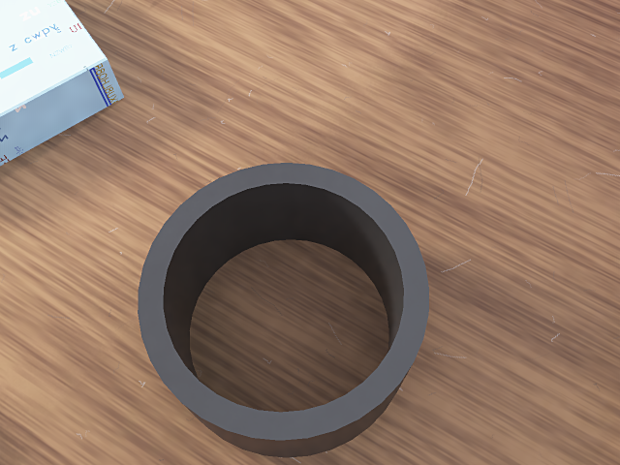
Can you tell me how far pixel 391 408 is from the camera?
0.245m

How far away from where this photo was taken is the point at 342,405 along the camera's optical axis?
19.9cm

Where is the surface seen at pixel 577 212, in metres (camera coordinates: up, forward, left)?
(0.008, 0.277, -0.110)

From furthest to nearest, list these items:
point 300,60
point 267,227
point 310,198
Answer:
point 300,60
point 267,227
point 310,198

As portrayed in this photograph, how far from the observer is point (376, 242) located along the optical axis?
23.4cm

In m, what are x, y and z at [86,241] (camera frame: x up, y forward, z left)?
(-0.004, 0.273, 0.090)

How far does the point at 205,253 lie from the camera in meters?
0.247

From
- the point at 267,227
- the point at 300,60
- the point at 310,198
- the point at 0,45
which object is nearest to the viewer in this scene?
the point at 310,198

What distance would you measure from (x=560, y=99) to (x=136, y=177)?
18.8cm

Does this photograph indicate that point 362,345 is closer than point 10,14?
Yes

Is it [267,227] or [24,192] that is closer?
[267,227]

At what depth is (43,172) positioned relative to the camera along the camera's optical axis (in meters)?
0.287

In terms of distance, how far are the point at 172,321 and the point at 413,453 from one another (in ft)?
0.316

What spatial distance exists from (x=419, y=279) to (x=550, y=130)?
0.120 metres

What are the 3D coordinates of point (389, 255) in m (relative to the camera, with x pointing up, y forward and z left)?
(-0.008, 0.226, -0.027)

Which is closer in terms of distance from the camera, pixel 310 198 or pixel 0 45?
pixel 310 198

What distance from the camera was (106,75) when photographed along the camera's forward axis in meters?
0.283

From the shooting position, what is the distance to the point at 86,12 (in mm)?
322

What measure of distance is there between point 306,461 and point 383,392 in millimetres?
55

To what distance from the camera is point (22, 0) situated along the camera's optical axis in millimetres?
289

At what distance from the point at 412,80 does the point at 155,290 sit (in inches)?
6.18

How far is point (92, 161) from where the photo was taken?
11.37 inches

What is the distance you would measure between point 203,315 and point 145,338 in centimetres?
5.4
